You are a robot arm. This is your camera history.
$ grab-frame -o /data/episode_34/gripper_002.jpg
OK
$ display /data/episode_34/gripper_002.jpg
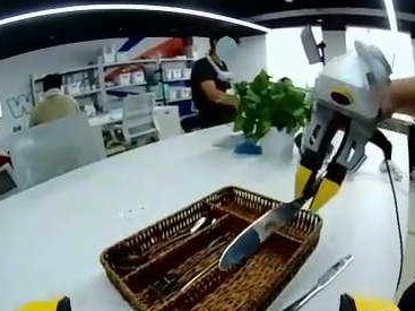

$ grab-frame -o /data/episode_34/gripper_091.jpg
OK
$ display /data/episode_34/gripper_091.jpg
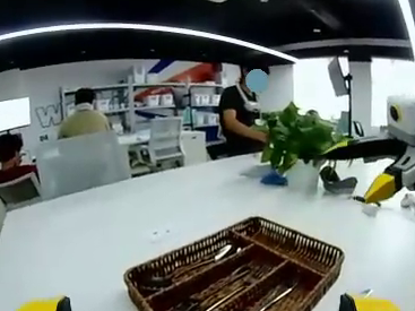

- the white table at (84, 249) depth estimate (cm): 51
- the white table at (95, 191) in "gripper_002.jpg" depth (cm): 73
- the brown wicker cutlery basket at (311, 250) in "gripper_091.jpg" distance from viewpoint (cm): 45
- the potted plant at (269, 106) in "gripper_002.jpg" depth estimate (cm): 82
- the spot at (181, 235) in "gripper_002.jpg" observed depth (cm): 46
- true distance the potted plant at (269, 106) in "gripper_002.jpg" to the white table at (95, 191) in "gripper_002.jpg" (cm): 67
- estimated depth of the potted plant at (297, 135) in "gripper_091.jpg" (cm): 82
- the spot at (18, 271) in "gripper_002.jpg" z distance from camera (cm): 36
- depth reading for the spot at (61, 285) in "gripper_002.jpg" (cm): 33
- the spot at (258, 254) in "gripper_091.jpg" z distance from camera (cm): 44
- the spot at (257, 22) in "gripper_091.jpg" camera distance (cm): 409
